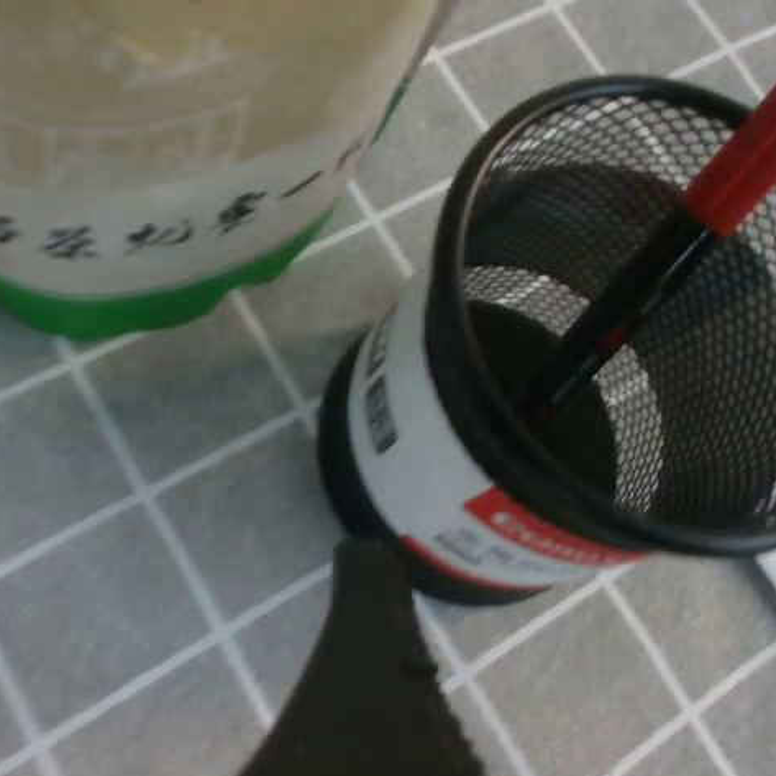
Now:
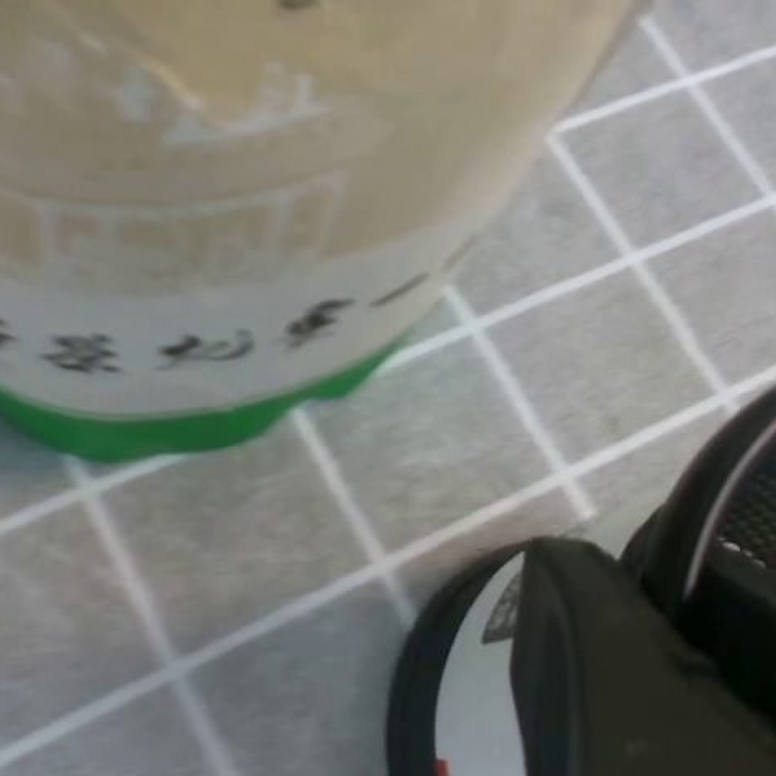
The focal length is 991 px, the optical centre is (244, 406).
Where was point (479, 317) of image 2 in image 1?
[379, 211]
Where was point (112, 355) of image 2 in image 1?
[92, 242]
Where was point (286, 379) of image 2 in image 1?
[222, 262]
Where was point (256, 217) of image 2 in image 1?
[190, 132]
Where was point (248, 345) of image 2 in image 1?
[191, 231]
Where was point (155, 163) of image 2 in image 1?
[120, 98]
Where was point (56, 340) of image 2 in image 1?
[51, 233]
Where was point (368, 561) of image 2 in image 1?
[292, 407]
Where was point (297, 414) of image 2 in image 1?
[235, 295]
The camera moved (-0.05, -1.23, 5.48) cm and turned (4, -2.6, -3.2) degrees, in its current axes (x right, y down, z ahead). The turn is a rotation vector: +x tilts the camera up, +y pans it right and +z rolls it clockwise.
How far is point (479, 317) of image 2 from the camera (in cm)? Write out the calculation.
Match in image 1: (379, 211)
Lens distortion: small
Without the rotation = (379, 211) rotated by (-4, 2.6, 3.2) degrees = (432, 290)
Parallax in x = 432 - 479 = -47 px
Pixels from centre = 432 - 244 = 188 px
Depth = (focal length · move right - pixels from centre · move ahead) / parallax = (991 · (-0.05) - 188 · 5.48) / (-47) = (-49.55 - 1030.24) / (-47) = -1079.79 / (-47) = 23.0 cm
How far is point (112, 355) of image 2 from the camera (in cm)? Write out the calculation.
Match in image 1: (92, 242)
Lens distortion: small
Without the rotation = (92, 242) rotated by (-4, 2.6, 3.2) degrees = (146, 306)
Parallax in y = 306 - 355 = -49 px
Pixels from centre = 306 - 406 = -100 px
Depth = (focal length · move down - pixels from centre · move ahead) / parallax = (991 · (-1.23) - (-100) · 5.48) / (-49) = (-1218.93 - (-548)) / (-49) = -670.93 / (-49) = 13.7 cm
